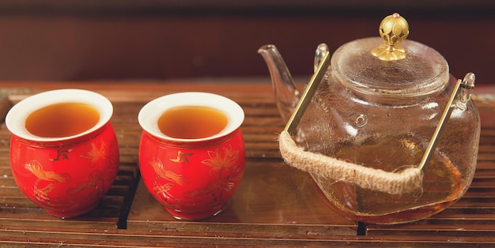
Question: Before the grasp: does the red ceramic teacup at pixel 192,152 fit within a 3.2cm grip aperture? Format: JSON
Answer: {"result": false}

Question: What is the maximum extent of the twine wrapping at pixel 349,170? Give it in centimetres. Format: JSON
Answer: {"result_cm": 8.5}

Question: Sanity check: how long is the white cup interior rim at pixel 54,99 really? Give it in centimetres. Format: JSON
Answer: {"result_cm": 7.1}

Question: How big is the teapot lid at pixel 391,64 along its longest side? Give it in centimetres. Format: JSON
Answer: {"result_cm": 7.5}

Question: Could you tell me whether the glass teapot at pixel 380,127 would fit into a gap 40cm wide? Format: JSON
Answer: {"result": true}

